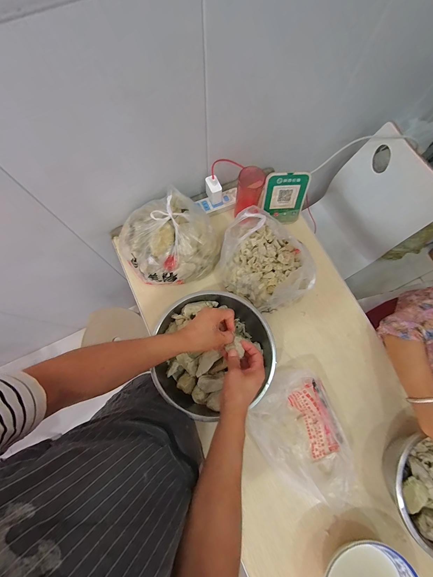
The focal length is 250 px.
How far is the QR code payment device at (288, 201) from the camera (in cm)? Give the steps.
Edge pixels: (285, 172), (285, 223)
Actual size: about 14.0 cm
Apparent size = 223 - 172 = 51 px
Depth = focal length * actual size / apparent size = 250 * 14.0 / 51 = 68.6 cm
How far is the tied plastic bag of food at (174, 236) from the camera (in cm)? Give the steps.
Edge pixels: (119, 241), (218, 241)
Actual size: about 25.1 cm
Apparent size = 218 - 119 = 99 px
Depth = focal length * actual size / apparent size = 250 * 25.1 / 99 = 63.4 cm
